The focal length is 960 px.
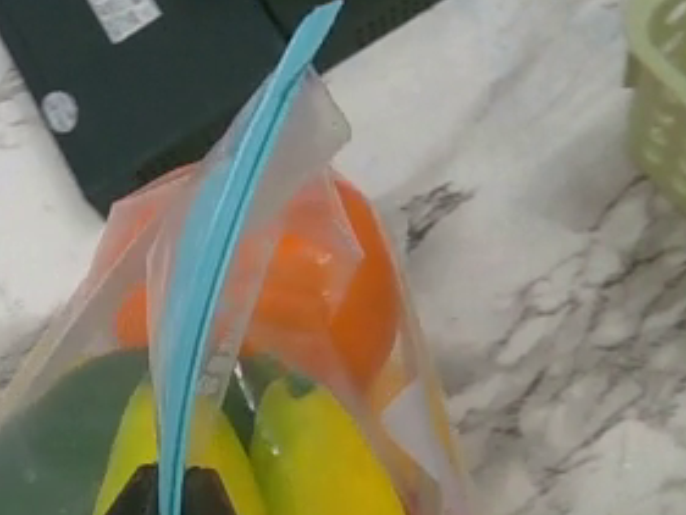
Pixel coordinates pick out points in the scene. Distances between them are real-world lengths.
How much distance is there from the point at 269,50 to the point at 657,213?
0.16 m

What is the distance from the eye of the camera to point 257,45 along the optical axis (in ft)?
1.26

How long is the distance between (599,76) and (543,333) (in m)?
0.10

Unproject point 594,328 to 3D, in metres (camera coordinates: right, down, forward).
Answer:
(0.089, 0.026, 0.353)

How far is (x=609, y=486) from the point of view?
334 mm

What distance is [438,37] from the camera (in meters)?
0.40

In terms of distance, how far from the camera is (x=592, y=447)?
340 millimetres

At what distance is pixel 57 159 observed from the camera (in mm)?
412

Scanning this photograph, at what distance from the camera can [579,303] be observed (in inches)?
14.05

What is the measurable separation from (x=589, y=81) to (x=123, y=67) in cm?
18.2

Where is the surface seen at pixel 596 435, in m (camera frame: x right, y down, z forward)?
(0.088, 0.063, 0.341)

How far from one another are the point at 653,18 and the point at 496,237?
0.324ft

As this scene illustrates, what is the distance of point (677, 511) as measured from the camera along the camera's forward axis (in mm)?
329

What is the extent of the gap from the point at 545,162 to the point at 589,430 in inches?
4.03

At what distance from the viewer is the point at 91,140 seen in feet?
1.25

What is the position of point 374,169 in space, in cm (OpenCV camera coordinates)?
(1.1, -3.4, 38.6)

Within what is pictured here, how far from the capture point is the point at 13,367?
0.38 m
